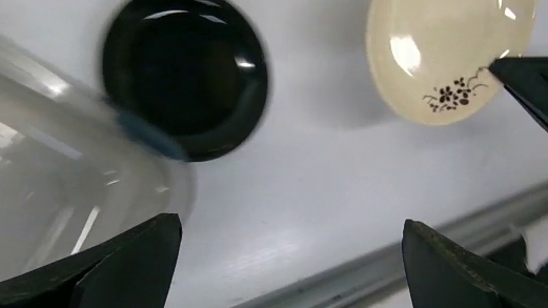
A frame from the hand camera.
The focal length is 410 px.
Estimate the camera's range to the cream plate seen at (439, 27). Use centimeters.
32.7 centimeters
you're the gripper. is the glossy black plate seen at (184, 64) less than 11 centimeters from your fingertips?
no
